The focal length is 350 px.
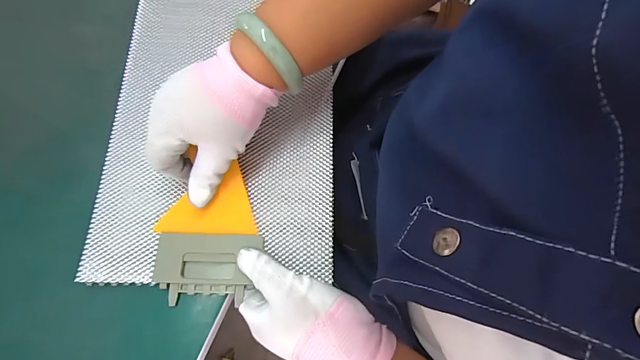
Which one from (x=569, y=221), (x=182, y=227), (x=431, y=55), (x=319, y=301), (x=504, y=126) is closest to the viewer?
(x=569, y=221)

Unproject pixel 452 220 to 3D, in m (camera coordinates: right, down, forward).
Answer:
(0.065, 0.020, 0.171)

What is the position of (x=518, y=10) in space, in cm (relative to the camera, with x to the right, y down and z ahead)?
(9.2, -7.8, 16.0)

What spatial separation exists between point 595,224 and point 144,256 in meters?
0.295

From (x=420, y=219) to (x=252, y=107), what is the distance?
149mm

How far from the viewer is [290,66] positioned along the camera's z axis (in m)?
0.260

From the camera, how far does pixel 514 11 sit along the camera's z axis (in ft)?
0.530

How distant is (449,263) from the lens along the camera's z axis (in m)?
0.161

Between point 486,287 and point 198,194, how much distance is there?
21.5 centimetres

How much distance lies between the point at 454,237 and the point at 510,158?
44 millimetres

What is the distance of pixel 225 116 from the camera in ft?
0.827

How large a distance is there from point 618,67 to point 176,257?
0.291 metres

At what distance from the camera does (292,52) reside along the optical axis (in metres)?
0.256

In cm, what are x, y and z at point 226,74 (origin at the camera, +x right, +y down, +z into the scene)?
(-6.7, -7.5, 24.8)

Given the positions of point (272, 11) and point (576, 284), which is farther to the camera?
point (272, 11)

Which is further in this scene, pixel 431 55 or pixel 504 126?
pixel 431 55

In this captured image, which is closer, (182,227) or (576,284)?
(576,284)

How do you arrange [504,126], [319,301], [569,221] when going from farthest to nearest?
[319,301]
[504,126]
[569,221]

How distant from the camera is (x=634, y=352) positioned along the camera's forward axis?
10.7 centimetres

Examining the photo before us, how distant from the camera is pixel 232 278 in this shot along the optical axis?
280mm

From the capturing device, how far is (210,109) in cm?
24.9

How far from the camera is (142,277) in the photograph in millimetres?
277

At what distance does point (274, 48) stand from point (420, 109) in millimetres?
112
